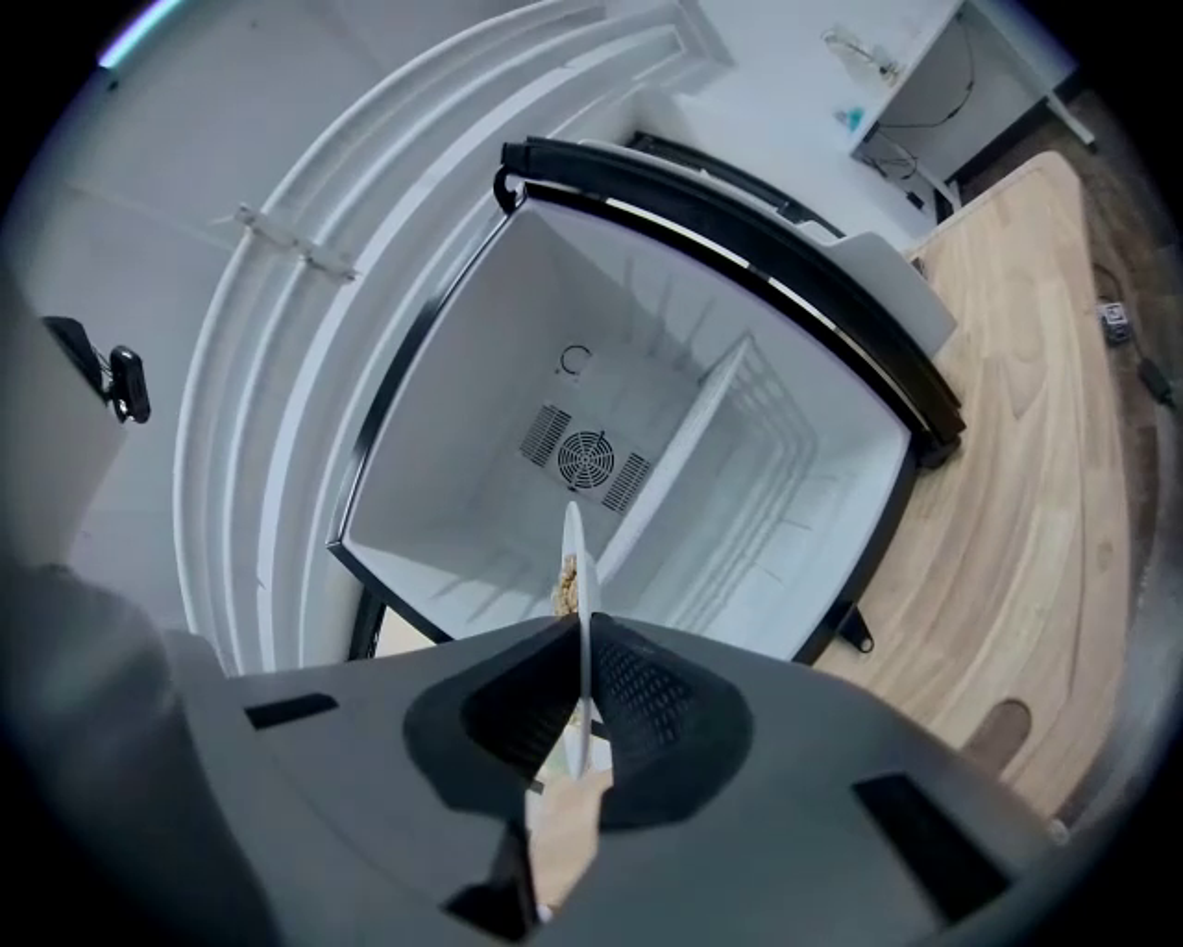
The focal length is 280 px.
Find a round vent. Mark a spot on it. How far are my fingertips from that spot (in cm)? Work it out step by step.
Where the fingertips would meet: at (574, 610), depth ≈ 10.7 cm
Round vent: at (586, 457), depth ≈ 40.5 cm
Forward = object depth - fingertip depth = 40.5 - 10.7 = 29.8 cm
Right of the fingertips ≈ 0.0 cm
Down from the fingertips ≈ -8.4 cm
Straight-line distance = √(forward² + right² + down²) = √(29.8² + 0.0² + (-8.4)²) = 31.0 cm
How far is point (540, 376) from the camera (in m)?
0.406
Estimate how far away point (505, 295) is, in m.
0.244
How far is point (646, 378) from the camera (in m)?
0.394
